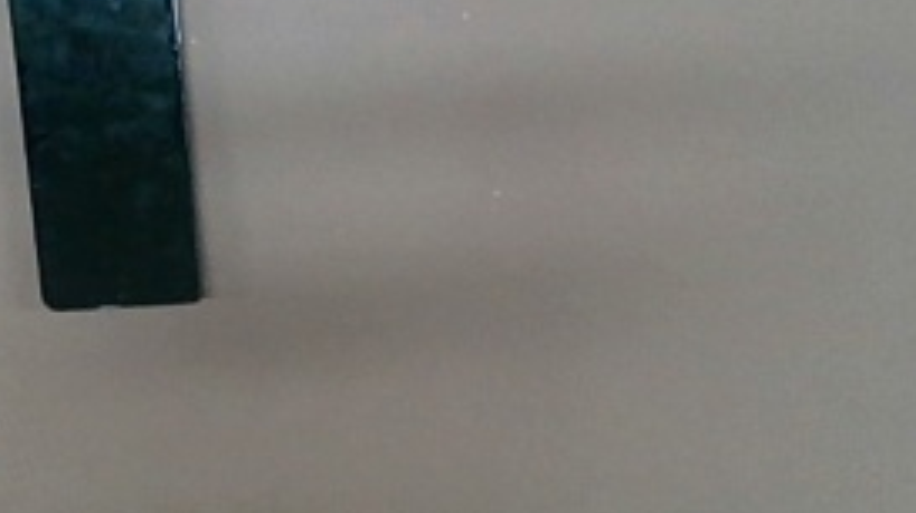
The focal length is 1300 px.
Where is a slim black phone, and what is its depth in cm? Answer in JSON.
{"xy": [98, 45], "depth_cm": 56.1}
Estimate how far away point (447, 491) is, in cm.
60.8
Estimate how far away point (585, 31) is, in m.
0.56
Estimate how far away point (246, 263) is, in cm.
58.5
